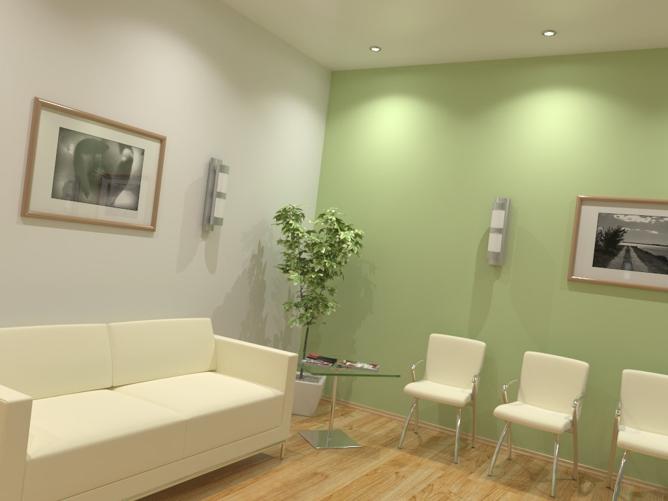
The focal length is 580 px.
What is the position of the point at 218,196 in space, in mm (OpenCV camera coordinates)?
(-914, -430, 4566)

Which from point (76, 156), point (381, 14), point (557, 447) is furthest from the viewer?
point (381, 14)

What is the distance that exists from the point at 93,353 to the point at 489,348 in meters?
3.20

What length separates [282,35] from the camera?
5159 mm

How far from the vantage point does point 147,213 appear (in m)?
4.14

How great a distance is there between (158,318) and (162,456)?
146cm

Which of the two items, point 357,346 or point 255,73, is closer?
point 255,73

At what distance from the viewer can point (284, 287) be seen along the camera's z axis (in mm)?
5679

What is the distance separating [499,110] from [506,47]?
53 centimetres

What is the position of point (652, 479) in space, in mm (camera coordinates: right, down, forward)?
(2377, 1714, 4324)

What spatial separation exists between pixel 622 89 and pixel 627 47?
1.03 feet

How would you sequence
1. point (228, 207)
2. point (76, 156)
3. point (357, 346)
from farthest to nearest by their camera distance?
point (357, 346), point (228, 207), point (76, 156)

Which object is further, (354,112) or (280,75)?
(354,112)

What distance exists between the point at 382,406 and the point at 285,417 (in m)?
1.69

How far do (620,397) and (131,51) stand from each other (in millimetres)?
4255

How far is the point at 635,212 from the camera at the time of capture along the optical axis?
4490 mm

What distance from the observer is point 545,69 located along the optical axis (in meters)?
4.91

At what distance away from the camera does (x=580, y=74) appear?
476cm

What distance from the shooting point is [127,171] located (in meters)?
3.96

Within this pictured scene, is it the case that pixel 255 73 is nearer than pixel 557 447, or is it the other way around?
pixel 557 447

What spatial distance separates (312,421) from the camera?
16.6ft

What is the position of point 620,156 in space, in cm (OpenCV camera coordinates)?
(226, -74, 457)

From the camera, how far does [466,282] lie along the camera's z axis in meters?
5.14
